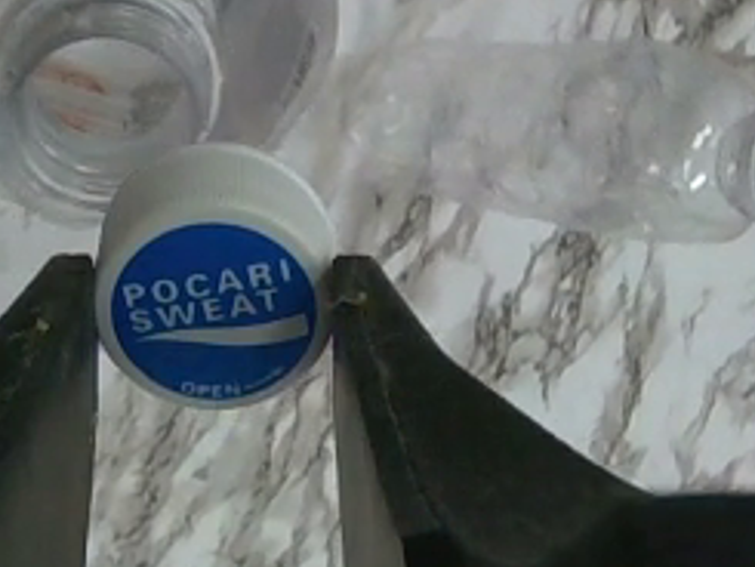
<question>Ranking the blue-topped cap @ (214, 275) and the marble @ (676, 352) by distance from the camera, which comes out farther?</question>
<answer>marble</answer>
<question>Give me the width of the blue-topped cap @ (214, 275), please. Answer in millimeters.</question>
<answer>26</answer>
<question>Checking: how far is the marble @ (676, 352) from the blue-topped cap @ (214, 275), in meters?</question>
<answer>0.514</answer>
